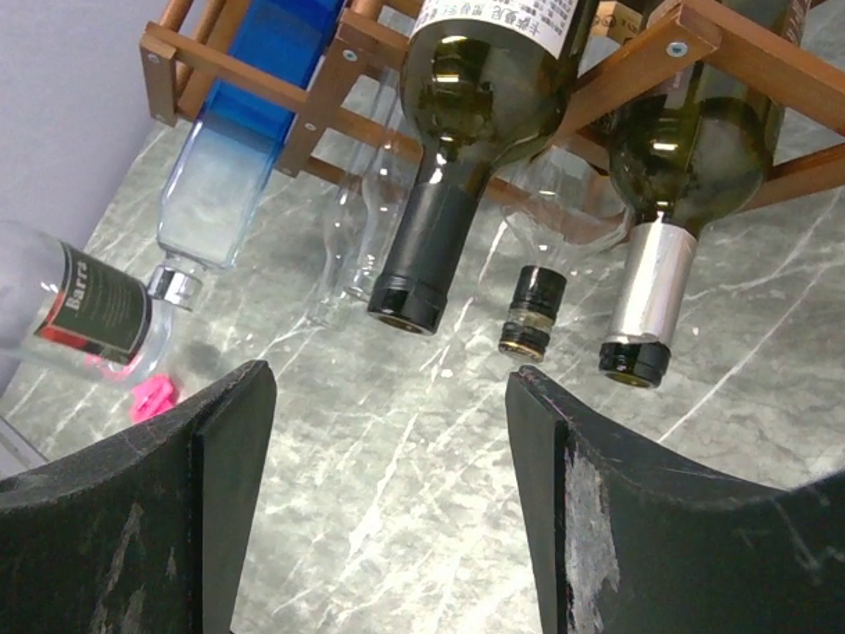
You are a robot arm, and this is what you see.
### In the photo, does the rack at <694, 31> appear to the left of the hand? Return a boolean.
False

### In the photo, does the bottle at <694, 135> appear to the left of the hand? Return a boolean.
False

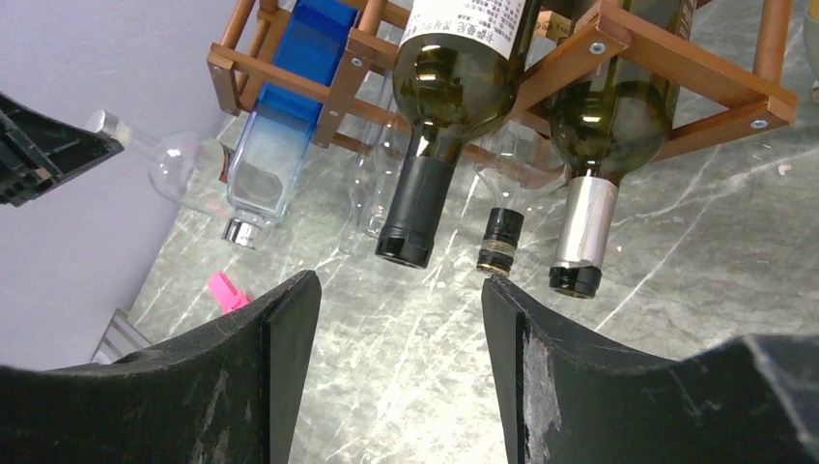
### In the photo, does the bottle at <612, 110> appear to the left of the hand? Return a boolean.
False

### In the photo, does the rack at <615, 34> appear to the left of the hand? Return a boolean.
False

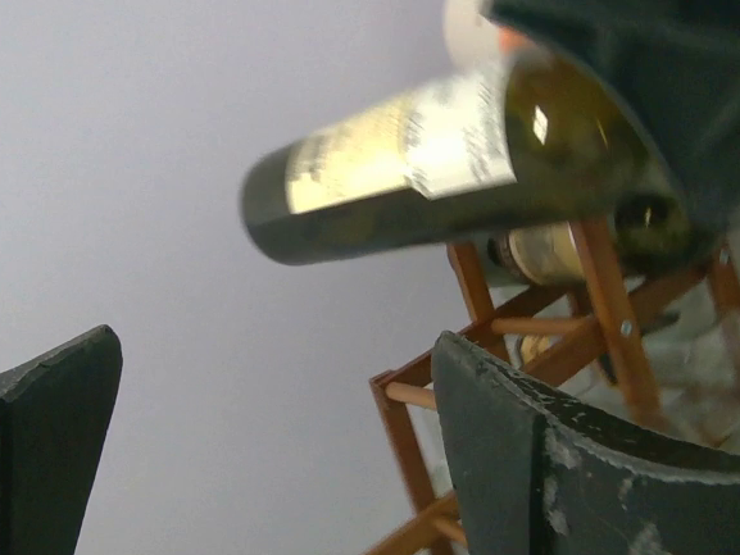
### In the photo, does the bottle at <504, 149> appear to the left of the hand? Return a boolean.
False

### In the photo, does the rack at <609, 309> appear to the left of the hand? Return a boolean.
False

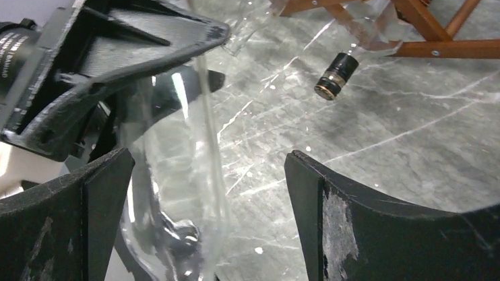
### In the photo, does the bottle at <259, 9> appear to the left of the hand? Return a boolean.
False

